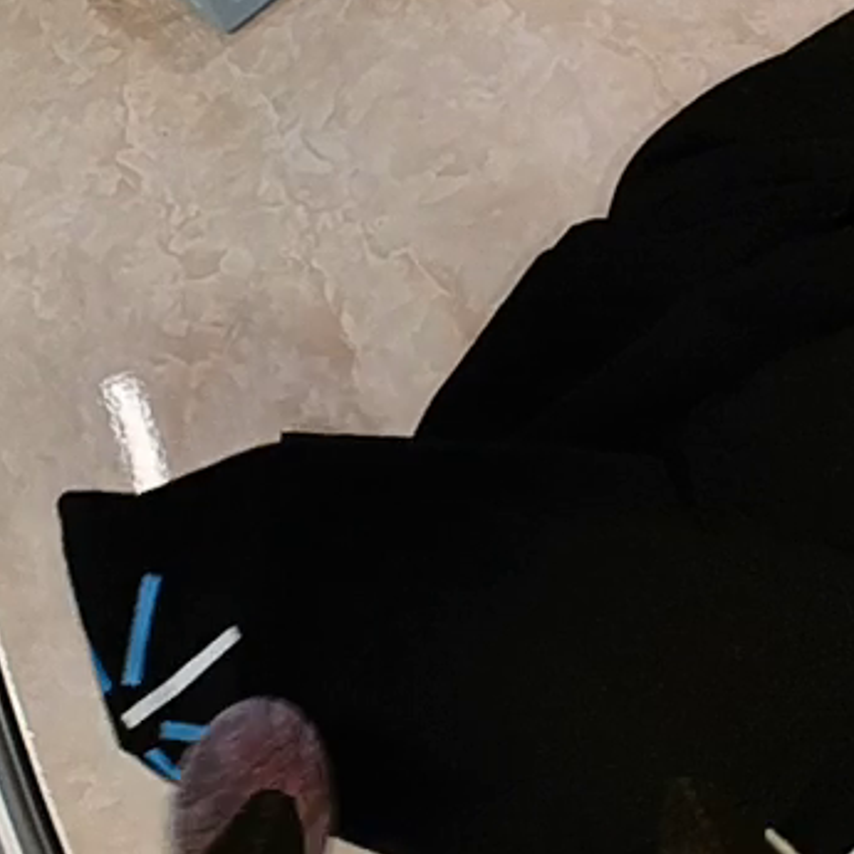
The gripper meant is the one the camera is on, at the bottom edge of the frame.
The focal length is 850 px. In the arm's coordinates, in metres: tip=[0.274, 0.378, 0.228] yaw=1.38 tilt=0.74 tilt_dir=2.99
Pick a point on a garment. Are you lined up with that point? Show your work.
Garment: at (724, 526)
Spot straight below the gripper: (491, 713)
Gap right in the image: about 0.081 m
Gap up in the image: about 0.059 m
Image right, in the arm's axes = (cos(yaw), sin(yaw)) = (cos(1.38), sin(1.38)) = (0.190, 0.982)
Image up, in the arm's axes = (-sin(yaw), cos(yaw)) = (-0.982, 0.190)
Move = gap right * image right + gap up * image up = 0.081 * (0.190, 0.982) + 0.059 * (-0.982, 0.190) = (-0.043, 0.091) m
Goal = tip + move = (0.274, 0.378) + (-0.043, 0.091) = (0.231, 0.469) m
Distance to move = sqrt((-0.043)^2 + 0.091^2) = 0.101 m
Lined up (within 0.02 m)? 0.101 >= 0.02, so no
